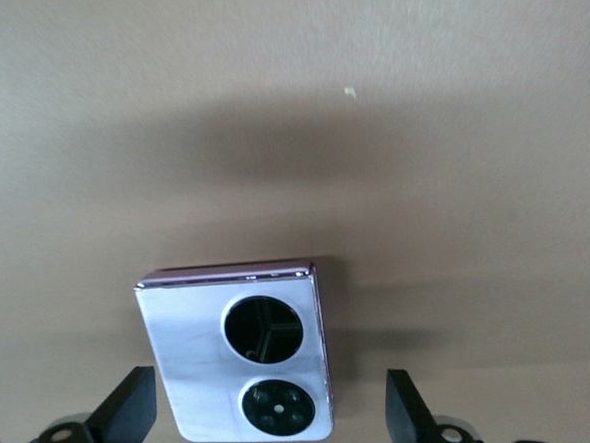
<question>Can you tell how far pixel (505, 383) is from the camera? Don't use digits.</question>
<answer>seventeen centimetres</answer>
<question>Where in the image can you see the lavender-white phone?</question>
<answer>(235, 351)</answer>
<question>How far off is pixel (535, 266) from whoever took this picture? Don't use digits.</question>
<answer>fifteen centimetres</answer>
